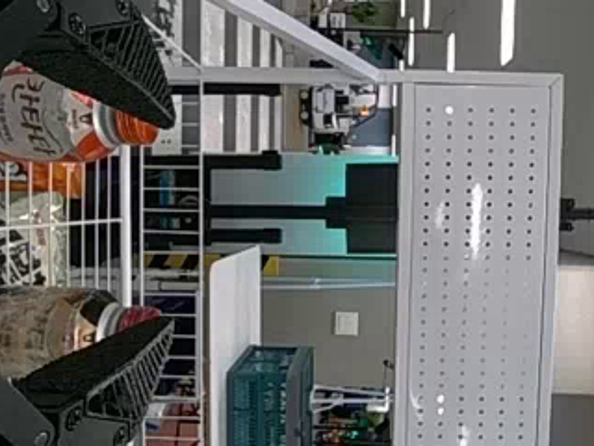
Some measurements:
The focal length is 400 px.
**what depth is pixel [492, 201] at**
about 18.1 in

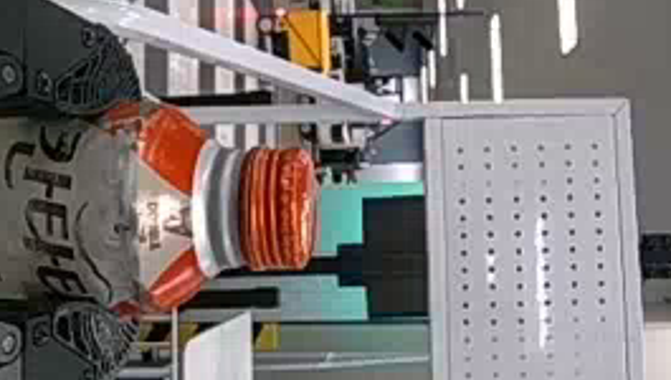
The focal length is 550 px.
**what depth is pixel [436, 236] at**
about 20.1 in

